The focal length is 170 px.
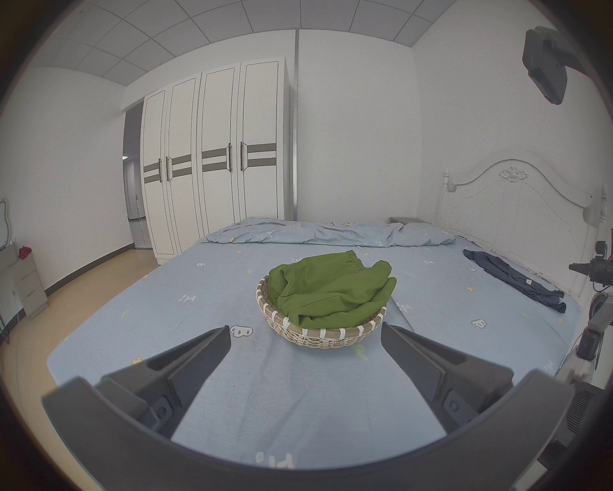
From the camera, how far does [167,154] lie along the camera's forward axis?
118.5cm

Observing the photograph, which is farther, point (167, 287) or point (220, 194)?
point (220, 194)

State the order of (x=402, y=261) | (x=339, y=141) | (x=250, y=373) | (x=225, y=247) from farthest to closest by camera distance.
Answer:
1. (x=339, y=141)
2. (x=225, y=247)
3. (x=402, y=261)
4. (x=250, y=373)

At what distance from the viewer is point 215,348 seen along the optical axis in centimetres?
7.2

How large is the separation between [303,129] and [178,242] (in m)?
1.814

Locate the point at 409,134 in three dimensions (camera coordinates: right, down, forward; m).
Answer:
(1.244, -1.341, 1.556)

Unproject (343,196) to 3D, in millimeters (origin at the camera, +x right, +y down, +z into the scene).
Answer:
(421, -560, 1823)

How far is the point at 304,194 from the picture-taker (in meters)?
1.826

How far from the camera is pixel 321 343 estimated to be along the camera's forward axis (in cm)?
23.8

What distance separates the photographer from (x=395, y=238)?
2.921 ft

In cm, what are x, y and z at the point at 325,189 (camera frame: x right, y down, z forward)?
(21.4, -63.2, 180.4)

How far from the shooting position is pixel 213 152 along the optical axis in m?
1.209

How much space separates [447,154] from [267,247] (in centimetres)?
185.9

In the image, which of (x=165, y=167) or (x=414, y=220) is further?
(x=414, y=220)

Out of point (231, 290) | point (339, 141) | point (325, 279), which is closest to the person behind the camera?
point (325, 279)

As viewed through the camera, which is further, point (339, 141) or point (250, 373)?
point (339, 141)

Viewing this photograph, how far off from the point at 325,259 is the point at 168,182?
69.62 inches

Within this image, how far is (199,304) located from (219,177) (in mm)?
1256

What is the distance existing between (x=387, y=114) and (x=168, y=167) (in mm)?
2440

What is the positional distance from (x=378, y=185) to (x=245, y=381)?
6.691 feet

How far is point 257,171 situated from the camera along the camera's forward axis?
1.273m

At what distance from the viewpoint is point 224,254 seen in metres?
0.747

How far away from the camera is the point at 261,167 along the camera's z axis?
49.75 inches
